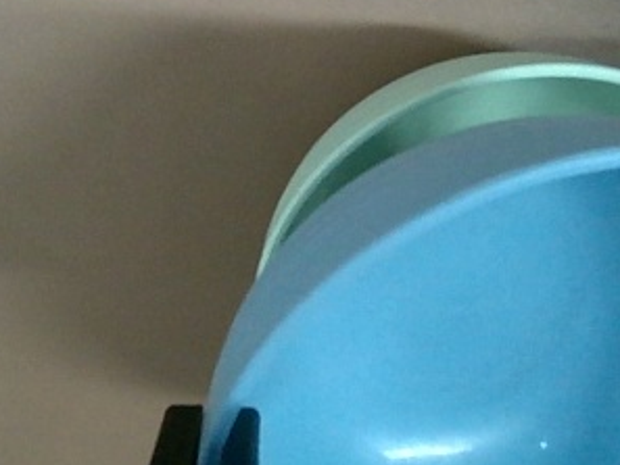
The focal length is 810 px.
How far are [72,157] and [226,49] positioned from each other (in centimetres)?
5.7

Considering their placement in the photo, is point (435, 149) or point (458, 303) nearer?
point (435, 149)

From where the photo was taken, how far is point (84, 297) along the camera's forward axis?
0.260 m

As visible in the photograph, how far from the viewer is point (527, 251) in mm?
188

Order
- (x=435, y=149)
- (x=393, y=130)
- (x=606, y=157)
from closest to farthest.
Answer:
(x=606, y=157), (x=435, y=149), (x=393, y=130)

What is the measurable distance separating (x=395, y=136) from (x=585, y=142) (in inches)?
2.44

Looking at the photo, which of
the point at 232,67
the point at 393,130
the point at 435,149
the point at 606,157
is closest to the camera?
the point at 606,157

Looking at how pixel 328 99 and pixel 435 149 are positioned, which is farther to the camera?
pixel 328 99

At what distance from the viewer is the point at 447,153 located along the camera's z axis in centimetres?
13.5

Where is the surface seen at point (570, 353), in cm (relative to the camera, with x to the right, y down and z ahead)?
(6.1, 2.8, 19.7)

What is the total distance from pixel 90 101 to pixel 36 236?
0.162ft

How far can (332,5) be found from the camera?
0.721 ft

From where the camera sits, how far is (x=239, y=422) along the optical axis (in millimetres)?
143

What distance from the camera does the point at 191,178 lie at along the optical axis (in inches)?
9.54

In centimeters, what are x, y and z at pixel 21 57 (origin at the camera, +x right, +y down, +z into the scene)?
(-8.0, -4.9, 21.7)

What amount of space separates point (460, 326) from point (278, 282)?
74 mm

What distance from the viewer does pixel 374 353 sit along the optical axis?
192 mm

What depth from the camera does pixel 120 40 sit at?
218 mm

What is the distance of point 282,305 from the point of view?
0.425 feet

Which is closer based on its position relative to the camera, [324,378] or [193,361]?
[324,378]

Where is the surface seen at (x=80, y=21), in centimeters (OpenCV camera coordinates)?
(-6.3, -5.8, 21.4)

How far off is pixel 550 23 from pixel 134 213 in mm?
134

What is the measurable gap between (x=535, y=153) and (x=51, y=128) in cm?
15.3
